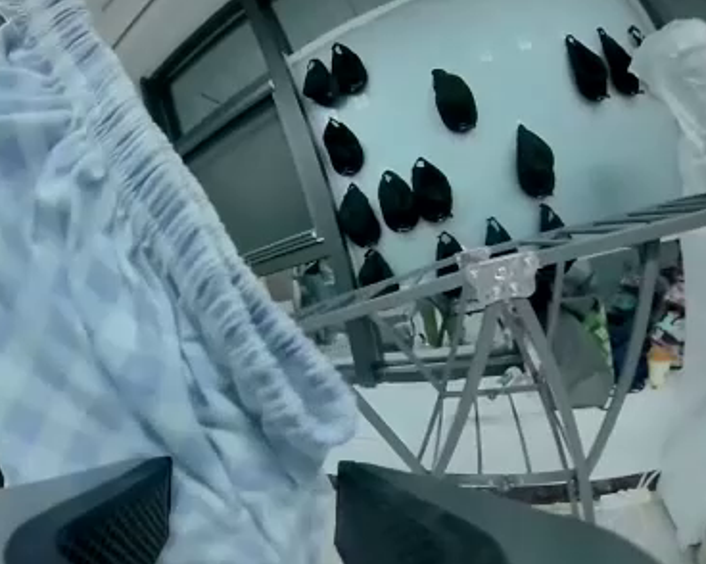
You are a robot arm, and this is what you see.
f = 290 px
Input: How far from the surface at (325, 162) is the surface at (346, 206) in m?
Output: Straight line: 0.25 m.
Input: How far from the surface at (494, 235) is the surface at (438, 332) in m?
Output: Straight line: 0.49 m.
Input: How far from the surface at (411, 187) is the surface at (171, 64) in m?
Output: Straight line: 1.75 m.
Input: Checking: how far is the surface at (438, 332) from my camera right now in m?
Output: About 1.39 m from the camera.
